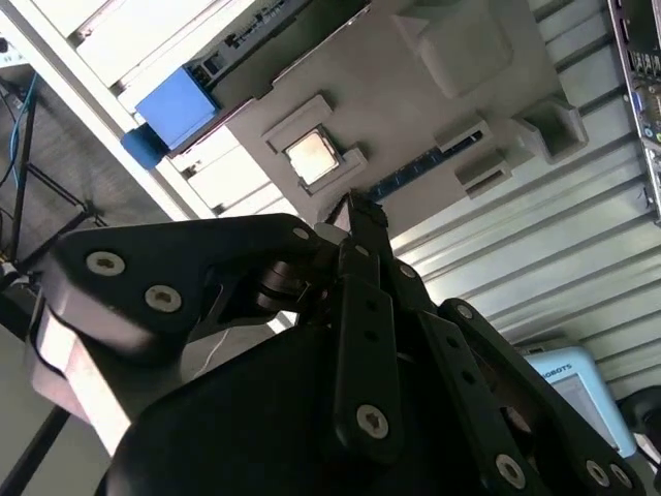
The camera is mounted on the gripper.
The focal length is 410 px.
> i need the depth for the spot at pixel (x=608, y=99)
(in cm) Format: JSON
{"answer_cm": 30.2}
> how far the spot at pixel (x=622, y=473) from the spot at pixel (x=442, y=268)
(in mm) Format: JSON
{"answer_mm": 303}
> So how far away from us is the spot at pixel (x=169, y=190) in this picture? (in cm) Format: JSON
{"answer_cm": 35.2}
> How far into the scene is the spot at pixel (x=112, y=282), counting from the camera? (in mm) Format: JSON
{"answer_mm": 71}
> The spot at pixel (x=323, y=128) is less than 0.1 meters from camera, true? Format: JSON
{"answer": false}
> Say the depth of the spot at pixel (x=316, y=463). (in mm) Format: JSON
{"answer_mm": 62}
